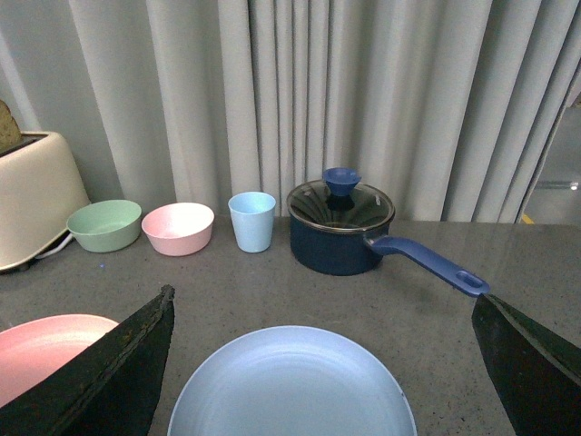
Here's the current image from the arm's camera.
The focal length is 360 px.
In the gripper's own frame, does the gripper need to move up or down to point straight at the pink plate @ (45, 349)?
down
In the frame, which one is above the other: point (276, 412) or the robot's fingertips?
the robot's fingertips
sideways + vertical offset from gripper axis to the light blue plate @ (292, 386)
0.7 cm left, then 27.3 cm down
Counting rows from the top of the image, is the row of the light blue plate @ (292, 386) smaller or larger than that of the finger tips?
larger
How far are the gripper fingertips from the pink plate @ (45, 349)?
44.2 cm
